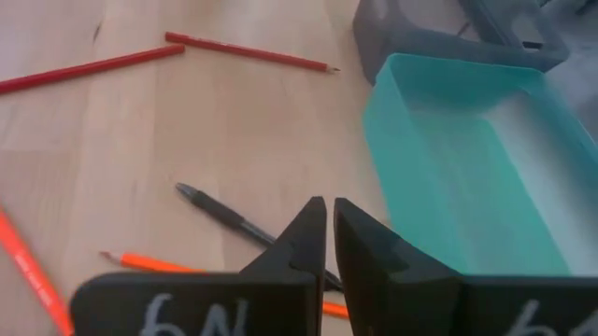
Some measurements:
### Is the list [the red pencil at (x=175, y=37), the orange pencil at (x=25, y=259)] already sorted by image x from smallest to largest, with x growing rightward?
no

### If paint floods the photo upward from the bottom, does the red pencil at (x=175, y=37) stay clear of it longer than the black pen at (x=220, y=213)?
yes

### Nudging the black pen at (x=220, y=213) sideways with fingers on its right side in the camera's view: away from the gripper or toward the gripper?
away from the gripper

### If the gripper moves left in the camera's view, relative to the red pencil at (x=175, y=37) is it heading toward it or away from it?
toward it

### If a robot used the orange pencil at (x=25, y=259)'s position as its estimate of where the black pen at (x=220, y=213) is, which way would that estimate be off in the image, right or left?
left

